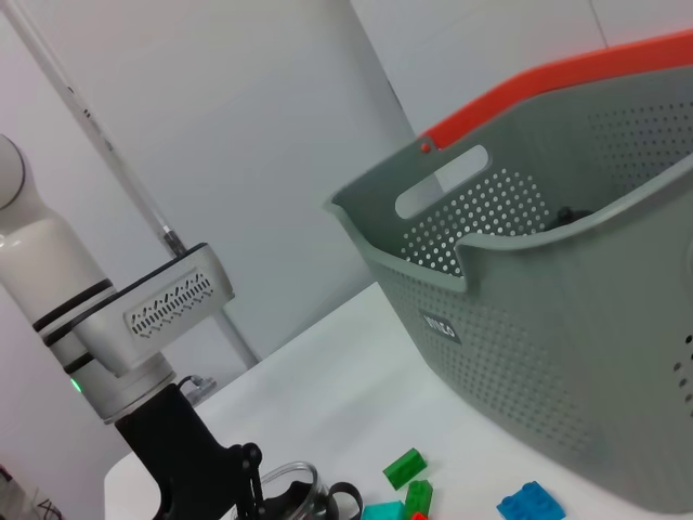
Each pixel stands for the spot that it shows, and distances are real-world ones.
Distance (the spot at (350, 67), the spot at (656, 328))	64.3 cm
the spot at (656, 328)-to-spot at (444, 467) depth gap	18.4 cm
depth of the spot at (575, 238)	29.0 cm
